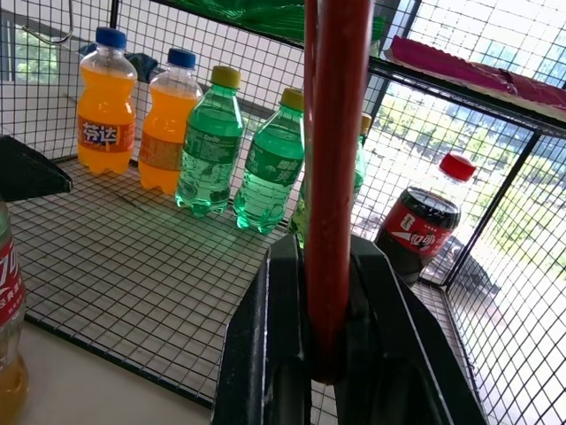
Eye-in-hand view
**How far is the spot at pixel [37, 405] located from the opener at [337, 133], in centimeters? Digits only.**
22.3

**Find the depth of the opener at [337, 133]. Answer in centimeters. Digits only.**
5.6

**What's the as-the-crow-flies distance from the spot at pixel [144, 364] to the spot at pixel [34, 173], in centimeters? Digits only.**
13.7

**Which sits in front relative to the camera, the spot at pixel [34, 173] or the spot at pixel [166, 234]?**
spot at pixel [34, 173]

